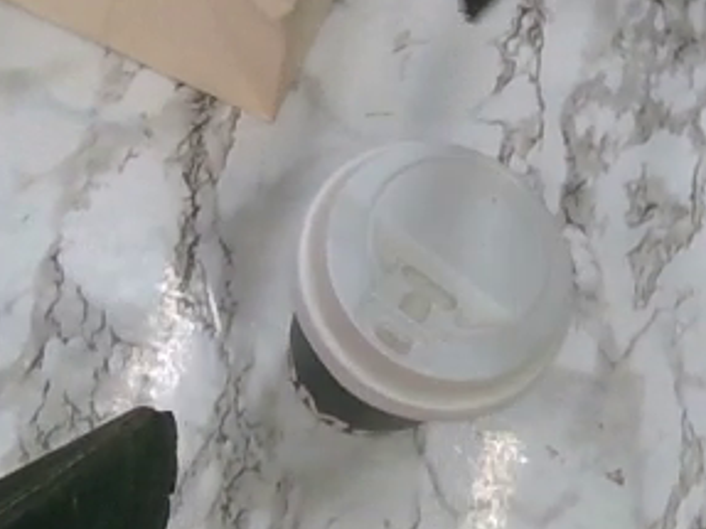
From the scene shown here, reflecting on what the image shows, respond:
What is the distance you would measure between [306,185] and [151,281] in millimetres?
77

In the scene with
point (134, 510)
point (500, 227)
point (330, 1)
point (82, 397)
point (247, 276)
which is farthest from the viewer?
point (330, 1)

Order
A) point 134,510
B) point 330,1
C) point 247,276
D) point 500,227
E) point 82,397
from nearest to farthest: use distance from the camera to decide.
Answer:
point 134,510, point 500,227, point 82,397, point 247,276, point 330,1

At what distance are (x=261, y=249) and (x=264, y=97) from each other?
0.212 ft

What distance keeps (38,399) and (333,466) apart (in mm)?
111

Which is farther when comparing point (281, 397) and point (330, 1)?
point (330, 1)

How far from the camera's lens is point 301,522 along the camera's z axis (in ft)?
1.21

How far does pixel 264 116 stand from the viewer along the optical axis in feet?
1.40

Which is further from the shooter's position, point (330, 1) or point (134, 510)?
point (330, 1)

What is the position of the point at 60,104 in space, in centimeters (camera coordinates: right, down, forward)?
(-11.7, -6.4, 41.1)

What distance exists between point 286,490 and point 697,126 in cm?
27.7

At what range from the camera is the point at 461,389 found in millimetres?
280

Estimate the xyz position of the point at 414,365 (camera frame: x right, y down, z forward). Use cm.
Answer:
(1.8, 2.9, 27.4)

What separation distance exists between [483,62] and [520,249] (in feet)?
0.62

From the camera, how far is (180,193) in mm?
408

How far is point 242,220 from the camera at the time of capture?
1.343 ft

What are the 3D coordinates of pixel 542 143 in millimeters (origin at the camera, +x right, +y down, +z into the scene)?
(91, -57, 455)

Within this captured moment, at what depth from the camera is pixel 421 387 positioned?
0.28 m

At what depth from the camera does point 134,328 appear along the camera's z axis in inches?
15.13

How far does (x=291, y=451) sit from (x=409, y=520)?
0.05 metres

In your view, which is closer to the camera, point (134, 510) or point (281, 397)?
point (134, 510)

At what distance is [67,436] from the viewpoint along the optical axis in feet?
1.20

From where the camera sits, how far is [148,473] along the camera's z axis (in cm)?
14.3
